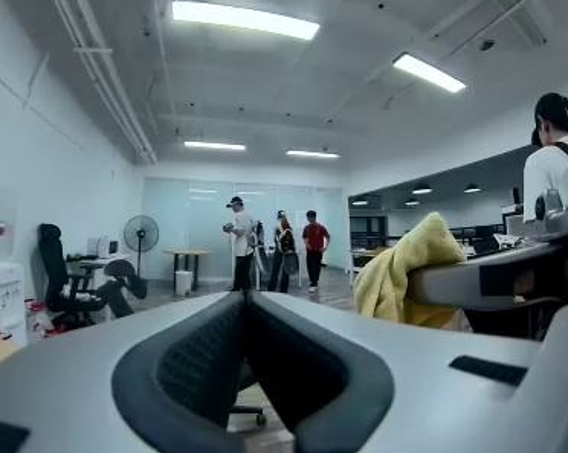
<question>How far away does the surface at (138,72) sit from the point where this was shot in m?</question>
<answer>The depth of the surface at (138,72) is 2.44 meters.</answer>
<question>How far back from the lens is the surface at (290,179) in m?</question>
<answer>The distance from the camera to the surface at (290,179) is 5.13 meters.</answer>
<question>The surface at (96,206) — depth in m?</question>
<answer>Looking through the camera, the surface at (96,206) is about 2.63 meters away.</answer>
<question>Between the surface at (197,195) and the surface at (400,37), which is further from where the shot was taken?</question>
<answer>Of the two, the surface at (400,37) and the surface at (197,195), the farther is the surface at (197,195).</answer>
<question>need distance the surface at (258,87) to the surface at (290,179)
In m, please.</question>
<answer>The surface at (258,87) and the surface at (290,179) are 2.26 meters apart.</answer>
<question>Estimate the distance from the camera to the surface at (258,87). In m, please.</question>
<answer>From where the picture was taken, the surface at (258,87) is about 3.24 meters away.</answer>
